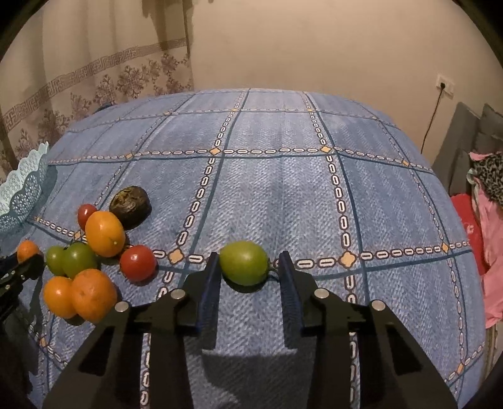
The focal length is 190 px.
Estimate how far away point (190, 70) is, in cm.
84.5
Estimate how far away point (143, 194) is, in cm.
15.6
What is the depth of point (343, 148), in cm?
20.5
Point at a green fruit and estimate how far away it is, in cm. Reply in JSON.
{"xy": [243, 262], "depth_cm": 10.6}
